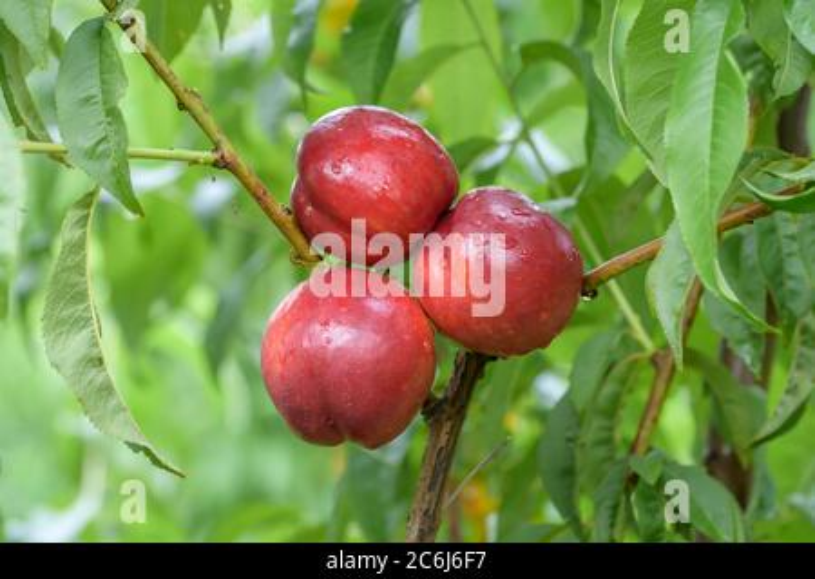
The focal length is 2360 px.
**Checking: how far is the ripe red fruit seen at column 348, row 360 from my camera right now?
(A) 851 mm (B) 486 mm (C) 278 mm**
(A)

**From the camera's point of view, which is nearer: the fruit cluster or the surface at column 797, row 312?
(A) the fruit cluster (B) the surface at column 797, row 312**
(A)

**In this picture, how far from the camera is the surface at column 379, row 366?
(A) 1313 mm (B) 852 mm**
(B)

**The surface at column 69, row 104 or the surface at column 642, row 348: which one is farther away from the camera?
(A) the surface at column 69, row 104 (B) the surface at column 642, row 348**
(B)

